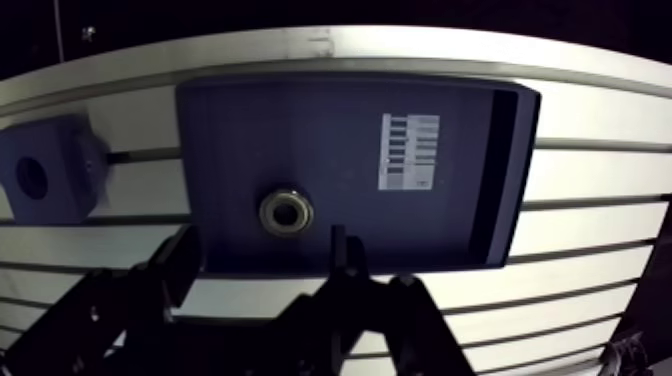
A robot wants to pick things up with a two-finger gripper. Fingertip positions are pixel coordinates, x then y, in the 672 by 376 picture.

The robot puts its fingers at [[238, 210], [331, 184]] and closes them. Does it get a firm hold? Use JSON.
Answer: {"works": true}

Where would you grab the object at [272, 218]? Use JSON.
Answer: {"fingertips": [[245, 199], [329, 215]]}

